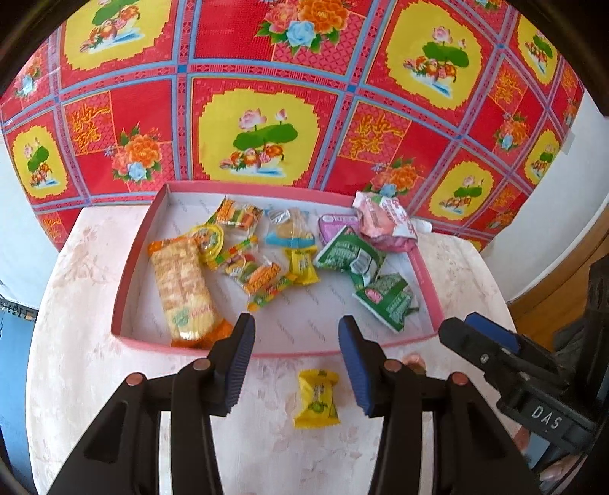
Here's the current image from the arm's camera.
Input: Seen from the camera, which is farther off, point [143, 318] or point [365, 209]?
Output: I think point [365, 209].
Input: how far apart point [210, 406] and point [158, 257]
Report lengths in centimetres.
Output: The distance is about 14.7 centimeters.
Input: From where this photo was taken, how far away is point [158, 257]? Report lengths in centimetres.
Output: That's 17.2 centimeters.
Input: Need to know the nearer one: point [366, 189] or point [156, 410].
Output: Pretty sure it's point [156, 410].
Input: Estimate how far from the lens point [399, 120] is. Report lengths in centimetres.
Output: 18.7 centimeters from the camera.
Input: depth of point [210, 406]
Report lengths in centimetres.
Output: Its depth is about 6.3 centimeters.
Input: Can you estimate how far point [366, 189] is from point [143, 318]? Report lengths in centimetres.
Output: It's about 26.9 centimeters.
